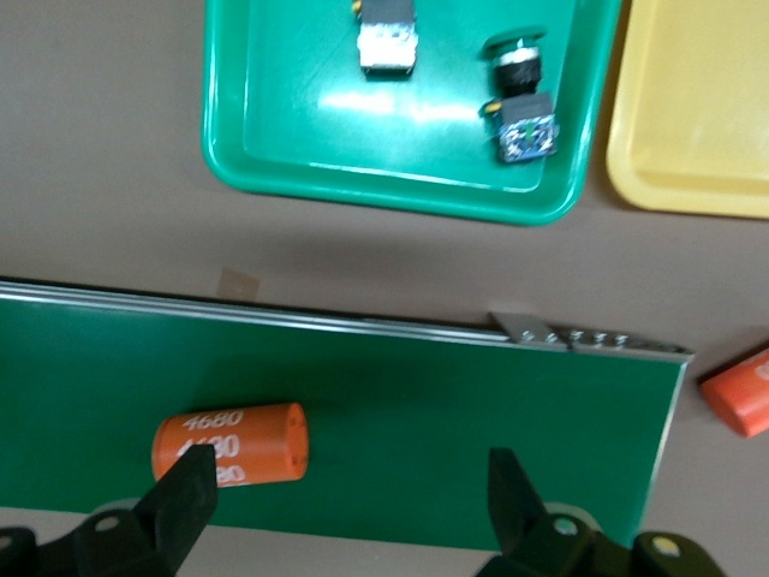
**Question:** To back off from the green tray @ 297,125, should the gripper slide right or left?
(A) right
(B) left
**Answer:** (A)

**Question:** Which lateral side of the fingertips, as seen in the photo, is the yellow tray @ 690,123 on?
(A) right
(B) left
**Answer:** (A)

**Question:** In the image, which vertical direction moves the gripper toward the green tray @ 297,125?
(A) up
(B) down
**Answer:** (A)

